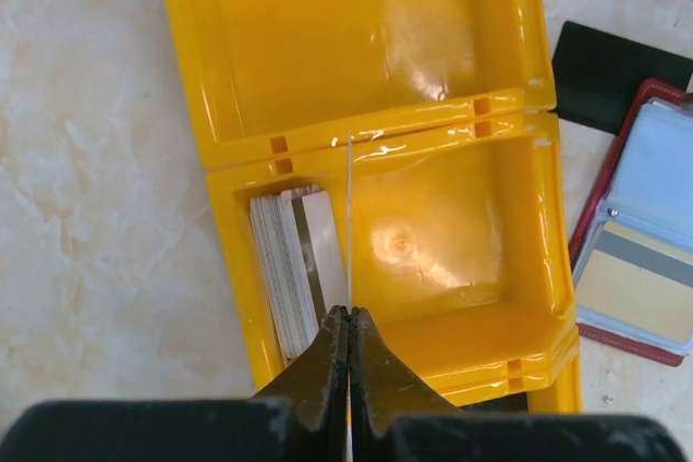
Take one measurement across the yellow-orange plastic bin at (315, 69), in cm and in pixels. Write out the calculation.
Real span ~ 17.2 cm
Edges: (184, 84), (543, 24)
Apparent span = sqrt((543 - 184)**2 + (84 - 24)**2) = 364 px
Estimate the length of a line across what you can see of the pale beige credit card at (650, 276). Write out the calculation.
Real span ~ 5.5 cm
Edges: (631, 325), (664, 243)
Apparent span = sqrt((664 - 631)**2 + (325 - 243)**2) = 88 px
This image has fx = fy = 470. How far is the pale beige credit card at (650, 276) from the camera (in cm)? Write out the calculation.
Depth = focal length * real span / apparent span = 470 * 5.5 / 88 = 29.4 cm
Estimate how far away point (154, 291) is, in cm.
29.0
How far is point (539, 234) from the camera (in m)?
0.248
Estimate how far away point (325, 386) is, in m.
0.086
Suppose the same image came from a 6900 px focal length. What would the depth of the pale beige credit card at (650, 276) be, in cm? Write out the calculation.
Depth = focal length * real span / apparent span = 6900 * 5.5 / 88 = 431.2 cm
